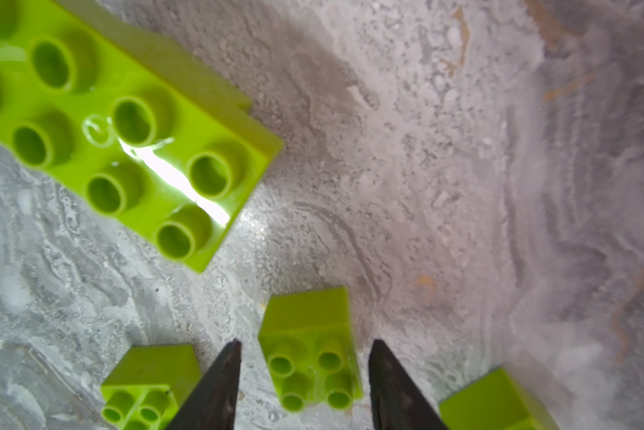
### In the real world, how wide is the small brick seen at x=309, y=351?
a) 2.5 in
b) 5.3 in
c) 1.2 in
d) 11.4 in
c) 1.2 in

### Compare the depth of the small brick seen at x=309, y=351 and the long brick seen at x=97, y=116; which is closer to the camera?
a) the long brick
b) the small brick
a) the long brick

